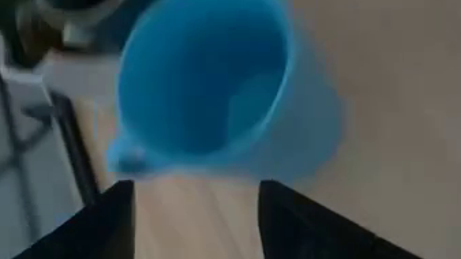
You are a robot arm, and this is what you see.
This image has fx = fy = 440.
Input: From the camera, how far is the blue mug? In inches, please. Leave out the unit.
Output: 10.6
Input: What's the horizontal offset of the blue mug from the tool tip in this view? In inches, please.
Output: right: 1.2
